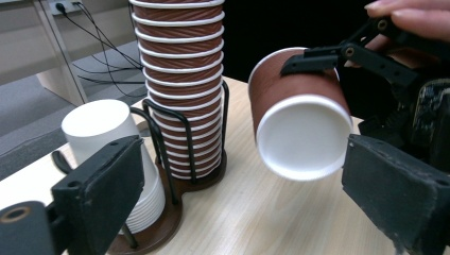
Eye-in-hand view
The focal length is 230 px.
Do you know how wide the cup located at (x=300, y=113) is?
Close to 60 mm.
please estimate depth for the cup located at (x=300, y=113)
Its depth is about 143 mm.
